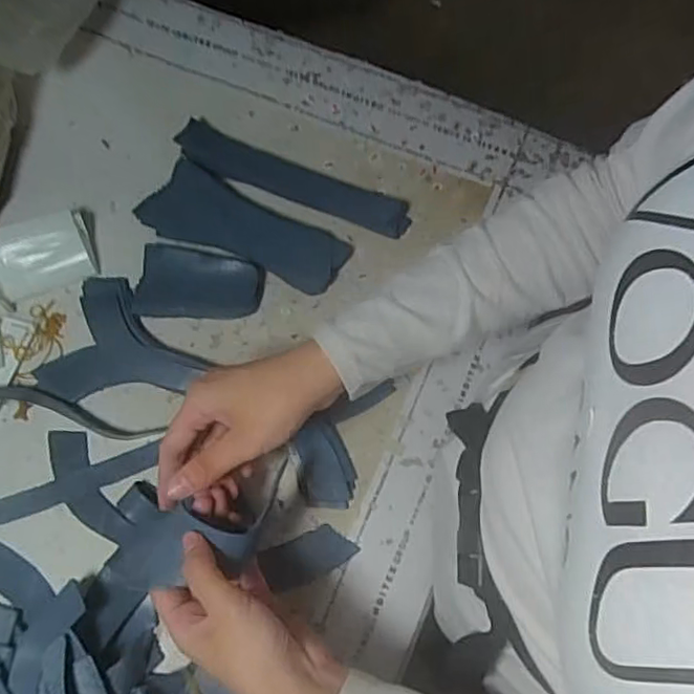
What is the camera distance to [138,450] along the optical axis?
0.469m

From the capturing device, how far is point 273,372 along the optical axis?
36.5 cm

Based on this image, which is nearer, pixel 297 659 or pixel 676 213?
pixel 676 213

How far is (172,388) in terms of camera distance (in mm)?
473

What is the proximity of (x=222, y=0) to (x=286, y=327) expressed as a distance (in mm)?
1924

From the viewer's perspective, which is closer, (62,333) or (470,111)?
(62,333)

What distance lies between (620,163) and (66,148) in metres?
0.452

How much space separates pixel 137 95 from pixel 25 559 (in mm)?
401

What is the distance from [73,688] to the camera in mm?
369

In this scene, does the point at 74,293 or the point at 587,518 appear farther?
the point at 74,293

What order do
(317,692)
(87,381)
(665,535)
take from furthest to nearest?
(87,381)
(317,692)
(665,535)

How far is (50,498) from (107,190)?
261 millimetres

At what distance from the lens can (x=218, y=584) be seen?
33.0cm

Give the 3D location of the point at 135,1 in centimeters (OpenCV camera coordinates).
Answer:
(-19.8, -32.2, 58.4)

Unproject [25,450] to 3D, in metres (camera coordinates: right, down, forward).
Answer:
(-0.244, 0.078, 0.466)

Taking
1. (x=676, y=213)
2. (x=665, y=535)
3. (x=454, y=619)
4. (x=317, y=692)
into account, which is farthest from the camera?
(x=454, y=619)

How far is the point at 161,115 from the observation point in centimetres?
55.8

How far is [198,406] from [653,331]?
25.0 centimetres

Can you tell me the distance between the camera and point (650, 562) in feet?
0.597

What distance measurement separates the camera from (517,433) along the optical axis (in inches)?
12.69

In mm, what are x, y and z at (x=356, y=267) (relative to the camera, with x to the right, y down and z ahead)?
(7, -65, 517)

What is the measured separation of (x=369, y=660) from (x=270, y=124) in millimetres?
436

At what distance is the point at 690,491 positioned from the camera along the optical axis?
179mm
